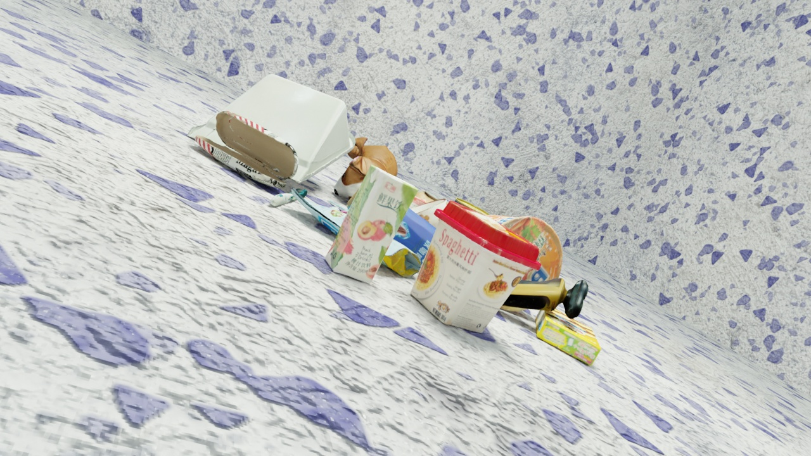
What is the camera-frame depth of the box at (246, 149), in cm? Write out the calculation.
Opposite edges: (197, 134), (283, 187)
Physical size parallel to the image plane ~ 15.4 cm
Size in the image = sqrt((283 - 197)**2 + (187 - 134)**2) = 101 px
Focal length ~ 580 px
Distance = focal length * physical size / size in the image = 580 * 15.4 / 101 = 88.4 cm
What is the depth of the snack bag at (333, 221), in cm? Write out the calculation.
Opposite edges: (292, 190), (418, 270)
Physical size parallel to the image plane ~ 20.6 cm
Size in the image = sqrt((418 - 292)**2 + (270 - 190)**2) = 149 px
Distance = focal length * physical size / size in the image = 580 * 20.6 / 149 = 80.2 cm
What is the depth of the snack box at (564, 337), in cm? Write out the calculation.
Opposite edges: (536, 317), (599, 352)
Physical size parallel to the image plane ~ 10.9 cm
Size in the image = sqrt((599 - 536)**2 + (352 - 317)**2) = 72 px
Distance = focal length * physical size / size in the image = 580 * 10.9 / 72 = 87.8 cm
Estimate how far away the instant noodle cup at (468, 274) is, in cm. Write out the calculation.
Opposite edges: (435, 210), (537, 269)
Physical size parallel to the image plane ~ 14.0 cm
Size in the image = sqrt((537 - 435)**2 + (269 - 210)**2) = 118 px
Distance = focal length * physical size / size in the image = 580 * 14.0 / 118 = 68.8 cm
